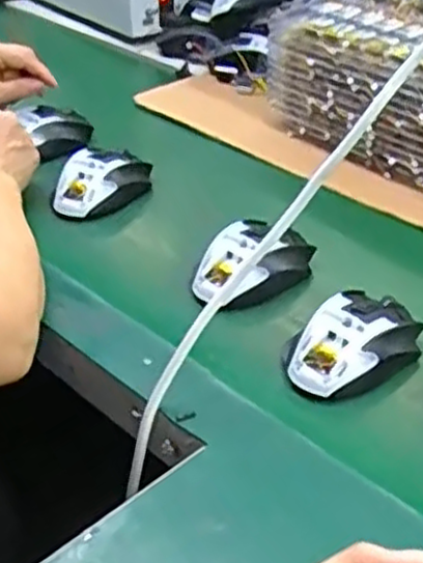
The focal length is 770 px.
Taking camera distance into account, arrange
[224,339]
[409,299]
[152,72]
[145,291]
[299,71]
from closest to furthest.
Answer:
[224,339]
[409,299]
[145,291]
[299,71]
[152,72]

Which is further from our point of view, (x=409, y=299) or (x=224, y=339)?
(x=409, y=299)

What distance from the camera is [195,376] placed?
529 mm

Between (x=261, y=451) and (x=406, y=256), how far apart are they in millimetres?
285

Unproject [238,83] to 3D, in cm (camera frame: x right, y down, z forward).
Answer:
(3.4, -24.5, 98.8)

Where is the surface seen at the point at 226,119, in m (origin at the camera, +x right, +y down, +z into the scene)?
(0.018, -0.187, 0.922)

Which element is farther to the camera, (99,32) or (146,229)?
(99,32)

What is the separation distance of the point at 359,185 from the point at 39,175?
0.335m

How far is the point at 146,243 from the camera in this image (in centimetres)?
75.7

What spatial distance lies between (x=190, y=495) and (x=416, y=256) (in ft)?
1.124

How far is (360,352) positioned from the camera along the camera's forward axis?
0.538m

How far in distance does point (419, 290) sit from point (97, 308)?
27.7 centimetres

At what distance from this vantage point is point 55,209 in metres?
0.742

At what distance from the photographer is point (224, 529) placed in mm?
439

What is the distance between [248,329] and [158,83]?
51.0 cm

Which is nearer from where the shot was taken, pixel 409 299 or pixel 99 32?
pixel 409 299

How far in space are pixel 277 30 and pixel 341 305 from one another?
0.406 m

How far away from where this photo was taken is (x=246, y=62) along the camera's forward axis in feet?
3.222

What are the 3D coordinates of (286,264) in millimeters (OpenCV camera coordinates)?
(62, -13, 637)

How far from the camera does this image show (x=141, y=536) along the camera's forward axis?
43.4 centimetres

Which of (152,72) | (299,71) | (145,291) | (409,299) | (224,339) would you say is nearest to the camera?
(224,339)

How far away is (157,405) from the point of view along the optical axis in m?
0.521

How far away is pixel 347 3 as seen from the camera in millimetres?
866
